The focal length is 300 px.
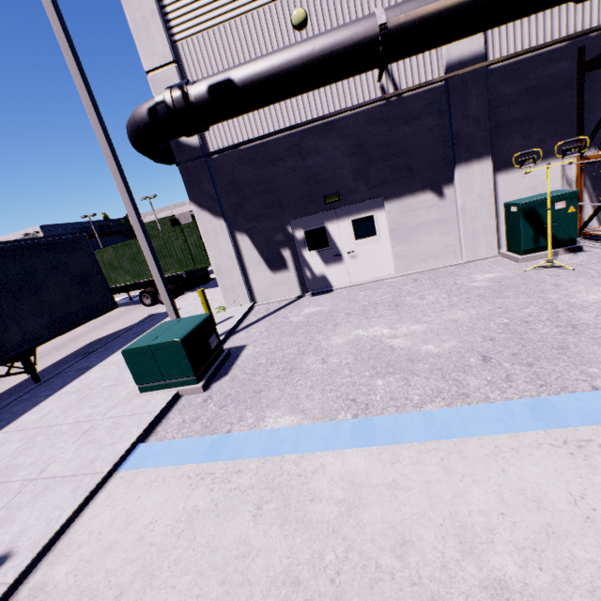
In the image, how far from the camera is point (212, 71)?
8.70 metres

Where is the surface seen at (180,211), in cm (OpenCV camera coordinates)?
(-2714, -2012, 6812)

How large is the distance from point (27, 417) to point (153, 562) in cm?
560

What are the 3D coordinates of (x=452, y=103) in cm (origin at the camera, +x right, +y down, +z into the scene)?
(404, -524, 801)

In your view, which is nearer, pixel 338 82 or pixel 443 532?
pixel 443 532

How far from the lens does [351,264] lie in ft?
32.8

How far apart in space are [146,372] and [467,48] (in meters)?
10.7

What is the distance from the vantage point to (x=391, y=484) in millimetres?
2973

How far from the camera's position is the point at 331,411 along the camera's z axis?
4285mm

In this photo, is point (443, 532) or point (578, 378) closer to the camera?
point (443, 532)

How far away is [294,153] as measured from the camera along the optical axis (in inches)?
358

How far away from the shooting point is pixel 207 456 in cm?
399

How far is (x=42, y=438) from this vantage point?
5.35m

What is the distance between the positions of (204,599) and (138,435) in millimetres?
2866

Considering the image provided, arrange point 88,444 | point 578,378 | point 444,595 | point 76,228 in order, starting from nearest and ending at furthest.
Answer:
point 444,595 → point 578,378 → point 88,444 → point 76,228

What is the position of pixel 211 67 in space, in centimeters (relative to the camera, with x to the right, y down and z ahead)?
(-256, -673, 866)

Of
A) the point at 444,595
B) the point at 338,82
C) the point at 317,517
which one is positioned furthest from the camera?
the point at 338,82

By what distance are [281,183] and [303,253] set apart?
2294mm

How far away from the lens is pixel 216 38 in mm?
8422

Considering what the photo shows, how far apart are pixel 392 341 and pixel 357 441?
2.61 meters

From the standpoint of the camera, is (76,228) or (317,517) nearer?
(317,517)

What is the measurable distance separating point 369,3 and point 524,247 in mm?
7511

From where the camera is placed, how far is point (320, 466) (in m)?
3.39
